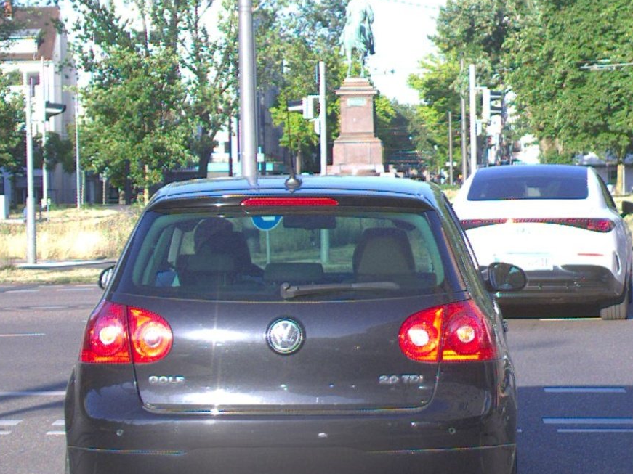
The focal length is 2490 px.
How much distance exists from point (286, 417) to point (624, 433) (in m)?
5.29

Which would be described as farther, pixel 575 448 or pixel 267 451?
pixel 575 448

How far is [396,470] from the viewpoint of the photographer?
874 cm

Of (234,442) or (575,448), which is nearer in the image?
(234,442)

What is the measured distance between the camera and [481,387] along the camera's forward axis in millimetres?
8807

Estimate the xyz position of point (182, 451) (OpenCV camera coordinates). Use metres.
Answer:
(-0.47, 0.75, 8.76)

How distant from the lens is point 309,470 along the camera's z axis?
29.1 feet

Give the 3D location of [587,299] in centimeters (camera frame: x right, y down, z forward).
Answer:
(245, 56, 2243)

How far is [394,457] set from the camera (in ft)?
28.7

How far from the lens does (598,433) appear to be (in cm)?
1374

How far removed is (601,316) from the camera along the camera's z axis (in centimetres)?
2329

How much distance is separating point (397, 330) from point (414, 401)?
25cm

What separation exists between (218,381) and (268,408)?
0.68 feet

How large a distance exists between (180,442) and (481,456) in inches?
41.7

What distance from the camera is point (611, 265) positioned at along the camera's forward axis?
22.0 metres

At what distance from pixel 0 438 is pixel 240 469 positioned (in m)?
4.96

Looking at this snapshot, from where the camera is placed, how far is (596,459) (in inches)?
499

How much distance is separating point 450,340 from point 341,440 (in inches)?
26.7

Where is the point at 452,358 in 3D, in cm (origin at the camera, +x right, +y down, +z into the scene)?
(49, 44, 904)

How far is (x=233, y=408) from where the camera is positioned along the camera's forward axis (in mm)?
8750
